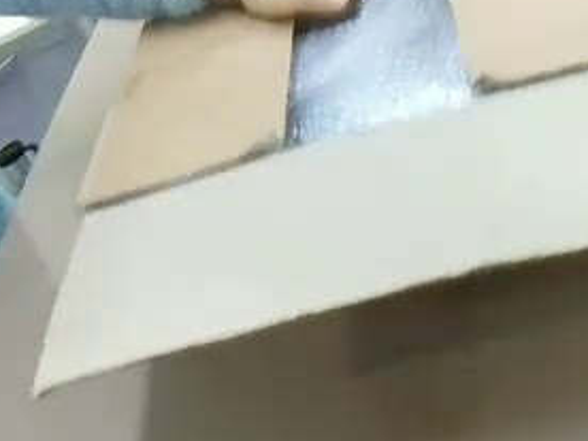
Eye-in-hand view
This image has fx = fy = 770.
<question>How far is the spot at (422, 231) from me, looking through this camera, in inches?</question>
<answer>12.3 inches</answer>
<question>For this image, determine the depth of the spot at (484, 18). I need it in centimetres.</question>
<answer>43.4 centimetres</answer>
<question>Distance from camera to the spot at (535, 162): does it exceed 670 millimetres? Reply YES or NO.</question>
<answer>NO</answer>
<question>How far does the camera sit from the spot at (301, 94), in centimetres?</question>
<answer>47.1 centimetres</answer>
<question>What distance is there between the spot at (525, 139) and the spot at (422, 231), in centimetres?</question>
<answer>7.1 centimetres</answer>
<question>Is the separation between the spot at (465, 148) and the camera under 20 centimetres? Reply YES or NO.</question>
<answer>NO</answer>
